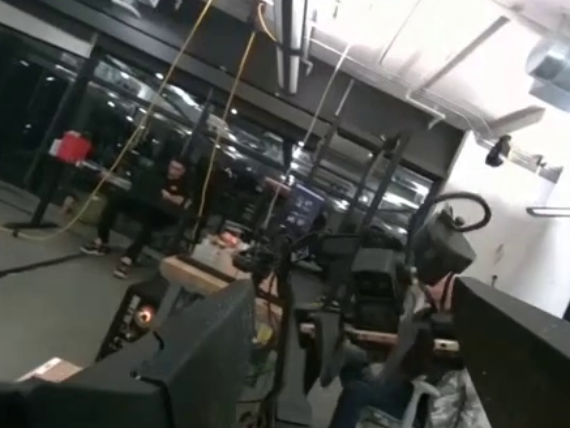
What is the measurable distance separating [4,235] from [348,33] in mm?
3794

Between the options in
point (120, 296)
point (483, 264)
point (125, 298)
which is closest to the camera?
point (125, 298)

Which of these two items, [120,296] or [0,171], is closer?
[120,296]

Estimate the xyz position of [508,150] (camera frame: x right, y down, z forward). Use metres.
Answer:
(2.492, -0.709, 4.523)

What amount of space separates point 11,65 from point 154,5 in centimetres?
173.5

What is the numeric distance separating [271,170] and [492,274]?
2.826 m

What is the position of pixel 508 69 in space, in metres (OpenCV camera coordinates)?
(1.986, -1.286, 3.610)

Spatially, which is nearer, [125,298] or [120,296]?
[125,298]

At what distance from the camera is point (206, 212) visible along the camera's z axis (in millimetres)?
4910

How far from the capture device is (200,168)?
4971 millimetres

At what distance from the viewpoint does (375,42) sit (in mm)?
4330

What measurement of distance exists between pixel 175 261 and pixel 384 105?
3936mm

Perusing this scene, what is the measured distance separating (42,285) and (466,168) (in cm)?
434.7

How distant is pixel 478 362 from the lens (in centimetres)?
8.9

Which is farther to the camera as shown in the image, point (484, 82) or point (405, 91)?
point (405, 91)

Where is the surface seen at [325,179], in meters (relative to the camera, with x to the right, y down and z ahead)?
(0.490, -0.410, 5.029)

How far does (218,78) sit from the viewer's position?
506.6 cm

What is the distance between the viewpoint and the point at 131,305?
2.577 metres

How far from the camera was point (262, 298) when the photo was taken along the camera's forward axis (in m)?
1.980

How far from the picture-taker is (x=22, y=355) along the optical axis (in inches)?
91.27

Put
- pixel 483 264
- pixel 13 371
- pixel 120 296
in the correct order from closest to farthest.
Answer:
pixel 13 371 < pixel 120 296 < pixel 483 264

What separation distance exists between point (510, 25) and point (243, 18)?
308.5cm

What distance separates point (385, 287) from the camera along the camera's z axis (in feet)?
1.449
